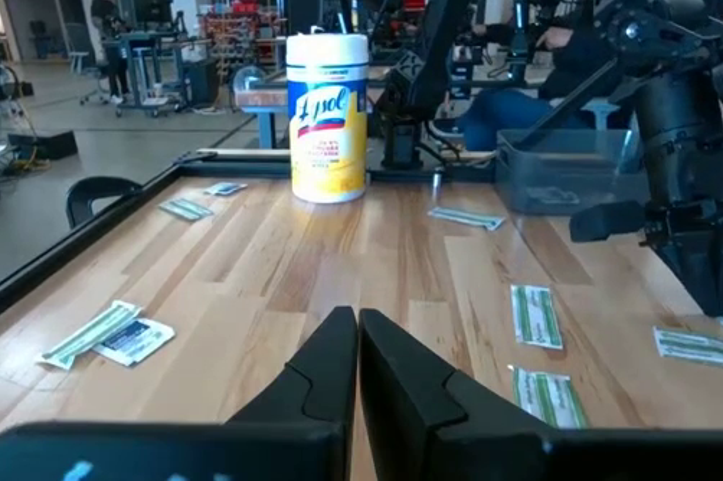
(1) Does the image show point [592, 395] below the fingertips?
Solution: yes
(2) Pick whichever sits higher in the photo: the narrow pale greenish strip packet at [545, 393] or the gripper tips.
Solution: the gripper tips
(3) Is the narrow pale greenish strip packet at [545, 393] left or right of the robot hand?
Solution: right
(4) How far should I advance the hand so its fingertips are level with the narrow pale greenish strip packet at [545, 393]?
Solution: 6.6 inches
